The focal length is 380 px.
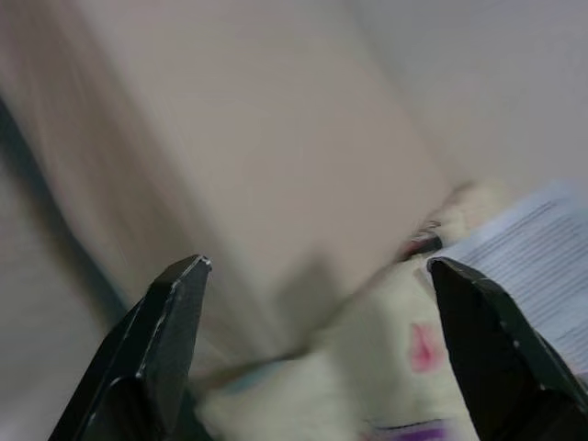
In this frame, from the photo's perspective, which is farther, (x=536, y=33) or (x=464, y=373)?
(x=536, y=33)

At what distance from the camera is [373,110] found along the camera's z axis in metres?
0.80

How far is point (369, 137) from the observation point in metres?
0.77

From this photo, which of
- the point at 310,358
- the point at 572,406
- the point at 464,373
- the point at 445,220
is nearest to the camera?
the point at 572,406

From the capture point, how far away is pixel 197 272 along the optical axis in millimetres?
100

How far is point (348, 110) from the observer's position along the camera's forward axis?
772 mm

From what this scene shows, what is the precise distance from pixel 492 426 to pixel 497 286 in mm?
30

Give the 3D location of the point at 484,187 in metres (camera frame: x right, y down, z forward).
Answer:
(0.466, -0.071, 0.918)

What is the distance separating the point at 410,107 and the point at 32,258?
88.8cm

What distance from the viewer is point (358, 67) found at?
0.82 metres

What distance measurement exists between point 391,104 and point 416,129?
8.0 centimetres

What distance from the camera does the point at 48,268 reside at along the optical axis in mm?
779

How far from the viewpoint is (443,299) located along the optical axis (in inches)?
4.11

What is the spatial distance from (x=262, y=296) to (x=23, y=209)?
662 mm

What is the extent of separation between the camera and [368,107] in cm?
79.9

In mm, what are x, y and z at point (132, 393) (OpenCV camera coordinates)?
(-29, 31, 66)

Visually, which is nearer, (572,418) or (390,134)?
(572,418)

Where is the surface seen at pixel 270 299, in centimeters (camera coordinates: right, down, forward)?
(-2.7, 8.9, 40.4)

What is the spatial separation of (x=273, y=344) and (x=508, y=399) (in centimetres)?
36.4

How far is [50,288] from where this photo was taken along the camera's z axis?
2.526 ft

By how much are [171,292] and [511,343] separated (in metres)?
0.07

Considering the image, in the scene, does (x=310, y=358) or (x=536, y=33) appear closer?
(x=310, y=358)

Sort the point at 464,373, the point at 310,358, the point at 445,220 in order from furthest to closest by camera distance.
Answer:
the point at 445,220, the point at 310,358, the point at 464,373
